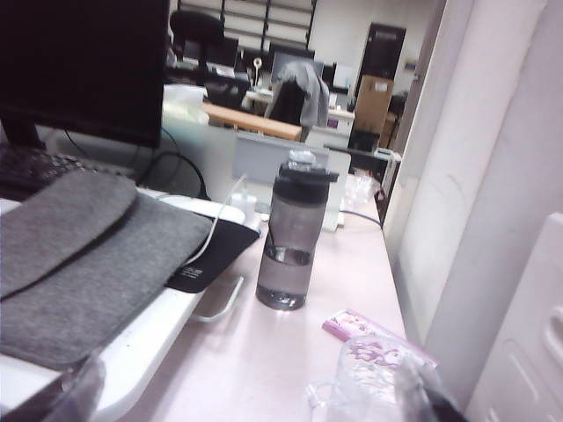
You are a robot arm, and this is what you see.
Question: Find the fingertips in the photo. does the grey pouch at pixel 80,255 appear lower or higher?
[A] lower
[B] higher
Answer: [B] higher

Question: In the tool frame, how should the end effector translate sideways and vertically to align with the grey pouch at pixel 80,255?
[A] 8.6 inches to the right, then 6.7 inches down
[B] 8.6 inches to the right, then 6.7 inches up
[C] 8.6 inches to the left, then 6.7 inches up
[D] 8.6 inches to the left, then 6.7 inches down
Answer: [D] 8.6 inches to the left, then 6.7 inches down

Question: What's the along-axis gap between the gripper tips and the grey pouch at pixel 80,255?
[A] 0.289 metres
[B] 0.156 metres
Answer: [A] 0.289 metres

